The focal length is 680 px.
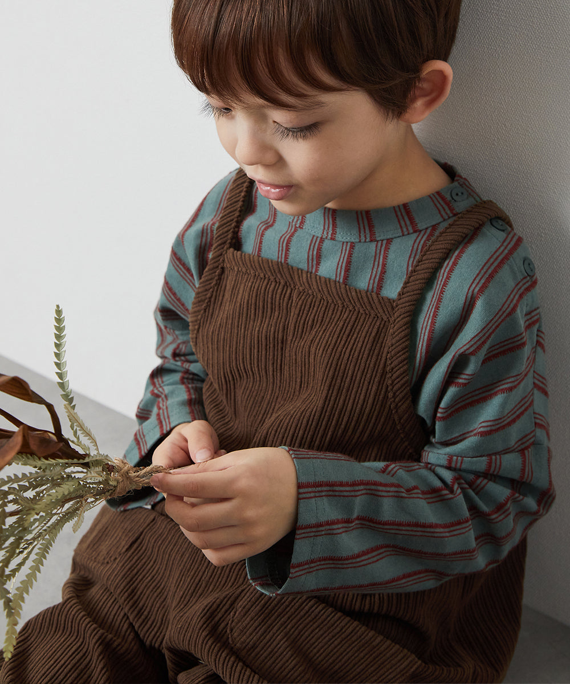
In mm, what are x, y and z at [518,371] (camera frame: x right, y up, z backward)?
(217, -27, -632)

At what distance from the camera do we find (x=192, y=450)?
67 centimetres

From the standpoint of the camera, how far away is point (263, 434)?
2.31 feet

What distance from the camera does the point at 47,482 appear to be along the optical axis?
1.63 ft

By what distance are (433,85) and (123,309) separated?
2.38ft

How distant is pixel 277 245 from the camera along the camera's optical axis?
0.72 m

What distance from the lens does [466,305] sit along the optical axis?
24.3 inches

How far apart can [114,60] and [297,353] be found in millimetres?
550

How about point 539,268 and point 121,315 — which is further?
point 121,315

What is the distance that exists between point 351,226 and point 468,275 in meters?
0.13

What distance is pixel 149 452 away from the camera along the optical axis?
30.6 inches

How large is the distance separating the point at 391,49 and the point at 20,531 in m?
0.45

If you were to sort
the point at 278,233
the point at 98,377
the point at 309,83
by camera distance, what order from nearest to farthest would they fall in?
the point at 309,83, the point at 278,233, the point at 98,377

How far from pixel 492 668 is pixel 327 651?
0.22 m

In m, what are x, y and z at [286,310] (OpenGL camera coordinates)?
(0.00, 0.03, -0.70)

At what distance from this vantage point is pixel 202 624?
0.62m

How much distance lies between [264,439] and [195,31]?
39 centimetres

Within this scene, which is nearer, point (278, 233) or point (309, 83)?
point (309, 83)

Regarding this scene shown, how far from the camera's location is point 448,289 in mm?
623

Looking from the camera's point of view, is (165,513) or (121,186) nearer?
(165,513)

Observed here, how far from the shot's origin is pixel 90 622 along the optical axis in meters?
0.65

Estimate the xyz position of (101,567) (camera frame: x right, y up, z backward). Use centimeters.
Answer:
(-19, -24, -72)

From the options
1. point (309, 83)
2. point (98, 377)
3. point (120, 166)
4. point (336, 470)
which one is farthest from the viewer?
point (98, 377)
